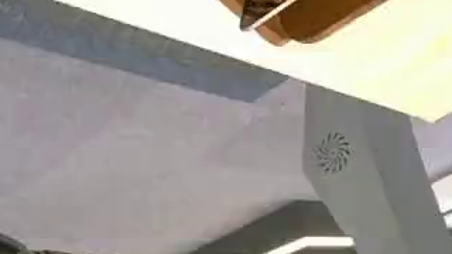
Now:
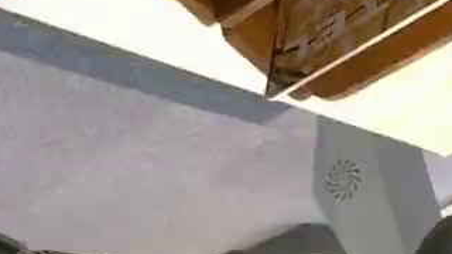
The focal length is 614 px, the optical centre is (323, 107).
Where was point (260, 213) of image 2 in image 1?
[252, 192]
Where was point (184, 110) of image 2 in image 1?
[172, 90]
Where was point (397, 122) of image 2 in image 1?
[382, 86]
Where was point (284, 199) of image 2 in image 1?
[275, 176]
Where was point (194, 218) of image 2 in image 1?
[186, 198]
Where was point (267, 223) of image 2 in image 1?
[259, 201]
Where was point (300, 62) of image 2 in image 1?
out of view
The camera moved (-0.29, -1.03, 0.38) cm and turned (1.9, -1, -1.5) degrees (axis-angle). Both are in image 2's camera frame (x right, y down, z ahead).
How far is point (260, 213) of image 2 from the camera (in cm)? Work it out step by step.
Match in image 1: (252, 192)
Lens distortion: small
Without the rotation = (252, 192) rotated by (-1.9, 1, 1.5) degrees = (260, 211)
Disparity in y = 211 - 213 = -2 px, too small to triangulate
Depth ≈ 276.5 cm
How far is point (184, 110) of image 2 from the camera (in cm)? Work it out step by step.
Match in image 1: (172, 90)
Lens distortion: small
Without the rotation = (172, 90) rotated by (-1.9, 1, 1.5) degrees = (184, 107)
Disparity in y = 107 - 110 = -3 px, too small to triangulate
Depth ≈ 189.9 cm
